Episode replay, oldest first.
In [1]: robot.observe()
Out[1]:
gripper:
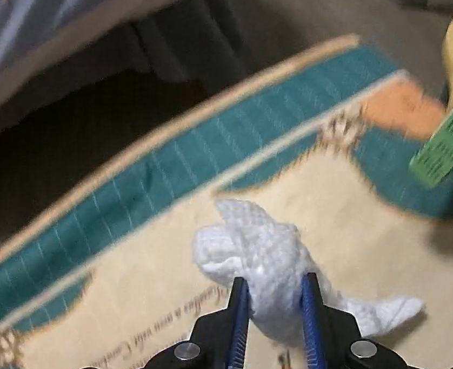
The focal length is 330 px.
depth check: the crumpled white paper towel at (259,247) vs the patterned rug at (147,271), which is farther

patterned rug

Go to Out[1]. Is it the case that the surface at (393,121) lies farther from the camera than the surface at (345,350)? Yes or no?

Yes

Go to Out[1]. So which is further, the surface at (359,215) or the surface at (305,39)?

surface at (305,39)

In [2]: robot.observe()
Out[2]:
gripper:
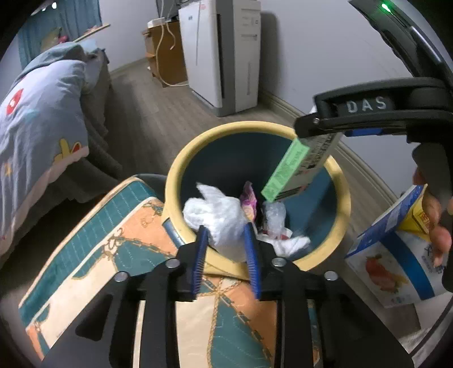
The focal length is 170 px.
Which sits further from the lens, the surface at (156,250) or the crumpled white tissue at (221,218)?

surface at (156,250)

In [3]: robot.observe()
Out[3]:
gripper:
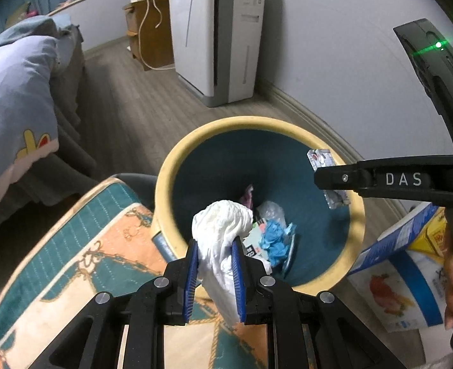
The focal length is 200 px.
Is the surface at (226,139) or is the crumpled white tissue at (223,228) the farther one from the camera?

surface at (226,139)

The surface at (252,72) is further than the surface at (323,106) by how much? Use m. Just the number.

0.117

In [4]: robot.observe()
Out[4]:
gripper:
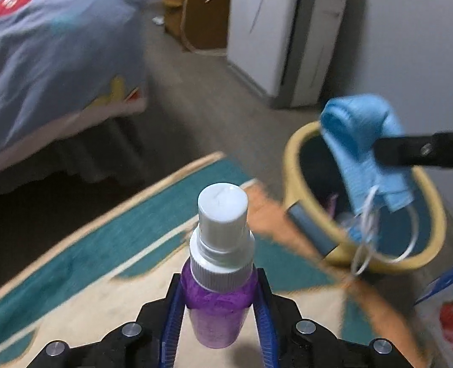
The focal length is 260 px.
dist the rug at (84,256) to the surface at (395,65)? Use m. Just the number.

0.912

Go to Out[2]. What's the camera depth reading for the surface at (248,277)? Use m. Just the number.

0.155

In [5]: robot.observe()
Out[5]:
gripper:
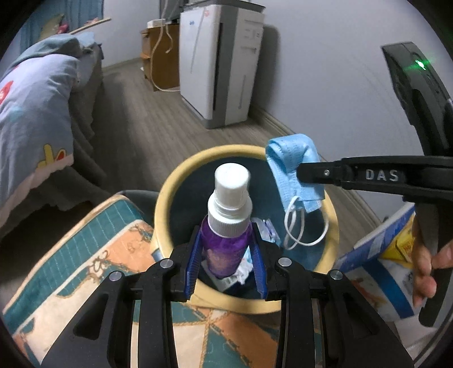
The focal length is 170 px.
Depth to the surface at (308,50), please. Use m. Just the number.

0.440

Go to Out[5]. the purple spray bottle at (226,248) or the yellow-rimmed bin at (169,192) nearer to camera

purple spray bottle

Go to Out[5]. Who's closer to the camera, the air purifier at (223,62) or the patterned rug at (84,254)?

patterned rug

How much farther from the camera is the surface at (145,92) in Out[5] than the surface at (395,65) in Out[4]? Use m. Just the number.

0.412

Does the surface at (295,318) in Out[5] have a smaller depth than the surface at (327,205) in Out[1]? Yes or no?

Yes

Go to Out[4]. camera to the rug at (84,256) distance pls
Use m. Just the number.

0.241

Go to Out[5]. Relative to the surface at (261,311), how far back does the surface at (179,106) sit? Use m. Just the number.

0.760

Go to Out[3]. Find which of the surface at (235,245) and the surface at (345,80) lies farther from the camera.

surface at (345,80)

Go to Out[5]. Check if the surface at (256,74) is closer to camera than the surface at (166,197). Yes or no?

No

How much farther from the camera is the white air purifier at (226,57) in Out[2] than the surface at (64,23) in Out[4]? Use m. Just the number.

0.315

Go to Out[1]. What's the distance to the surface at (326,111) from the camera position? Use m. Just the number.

0.252

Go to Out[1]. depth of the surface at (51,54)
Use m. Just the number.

0.335

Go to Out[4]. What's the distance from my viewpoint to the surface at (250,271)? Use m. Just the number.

0.088

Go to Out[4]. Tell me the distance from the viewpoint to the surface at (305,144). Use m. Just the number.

0.365

